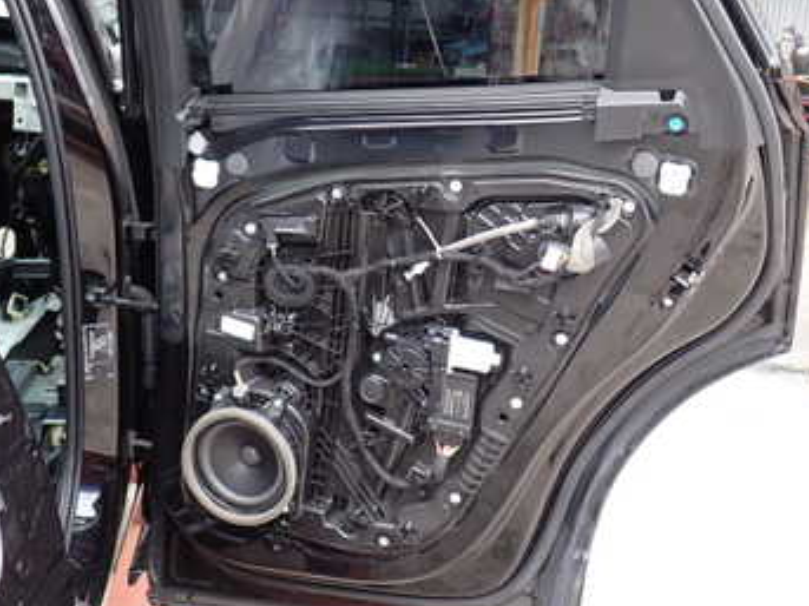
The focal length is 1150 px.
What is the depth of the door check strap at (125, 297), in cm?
164.5
